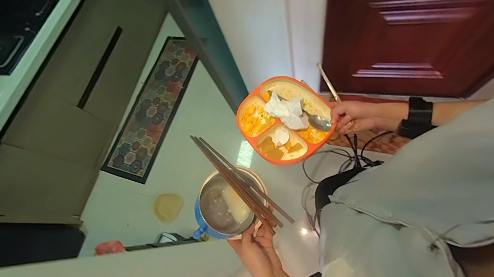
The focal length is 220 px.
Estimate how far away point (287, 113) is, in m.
0.463
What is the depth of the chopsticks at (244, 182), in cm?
43.5
